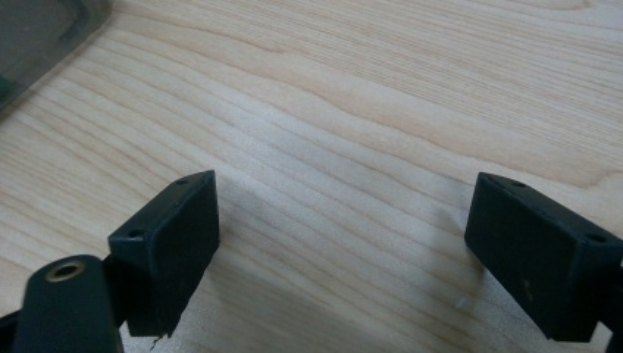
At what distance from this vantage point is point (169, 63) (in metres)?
0.138

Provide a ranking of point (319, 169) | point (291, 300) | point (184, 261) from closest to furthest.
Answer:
1. point (184, 261)
2. point (291, 300)
3. point (319, 169)

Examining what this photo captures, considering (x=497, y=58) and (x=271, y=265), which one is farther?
(x=497, y=58)

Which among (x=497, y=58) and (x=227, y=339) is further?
(x=497, y=58)

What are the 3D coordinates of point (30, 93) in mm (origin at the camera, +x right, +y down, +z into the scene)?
(-115, -34, 130)

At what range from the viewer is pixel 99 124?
12.3 cm

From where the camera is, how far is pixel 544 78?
0.435 feet

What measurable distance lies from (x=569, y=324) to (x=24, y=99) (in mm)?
189

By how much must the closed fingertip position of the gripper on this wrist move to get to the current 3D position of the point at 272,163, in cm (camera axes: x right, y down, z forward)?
(-2.2, -1.1, 0.2)

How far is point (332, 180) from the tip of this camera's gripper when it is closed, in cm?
0.5

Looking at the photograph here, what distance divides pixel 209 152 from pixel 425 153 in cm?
7.9

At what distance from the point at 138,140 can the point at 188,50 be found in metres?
0.049

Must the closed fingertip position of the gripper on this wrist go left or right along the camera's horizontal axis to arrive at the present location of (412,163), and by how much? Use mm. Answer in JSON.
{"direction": "right", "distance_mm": 27}

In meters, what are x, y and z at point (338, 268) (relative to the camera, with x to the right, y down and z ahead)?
(0.008, 0.028, 0.097)

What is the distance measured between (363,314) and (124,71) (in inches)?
5.31

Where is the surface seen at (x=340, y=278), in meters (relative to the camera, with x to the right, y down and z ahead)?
(0.009, 0.031, 0.095)

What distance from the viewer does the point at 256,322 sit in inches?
3.54

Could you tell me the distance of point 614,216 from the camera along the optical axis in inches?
4.09

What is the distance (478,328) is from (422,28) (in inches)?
4.96

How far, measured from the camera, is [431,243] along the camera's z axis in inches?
3.94

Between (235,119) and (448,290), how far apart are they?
94 millimetres

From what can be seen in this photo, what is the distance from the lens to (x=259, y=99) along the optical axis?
5.04 inches

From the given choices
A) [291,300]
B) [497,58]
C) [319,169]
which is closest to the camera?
[291,300]

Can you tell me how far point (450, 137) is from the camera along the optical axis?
0.119 meters

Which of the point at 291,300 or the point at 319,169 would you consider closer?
the point at 291,300

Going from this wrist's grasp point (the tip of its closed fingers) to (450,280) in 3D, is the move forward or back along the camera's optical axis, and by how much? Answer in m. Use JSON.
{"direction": "back", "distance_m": 0.018}

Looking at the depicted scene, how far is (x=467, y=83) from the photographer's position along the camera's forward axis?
0.132m
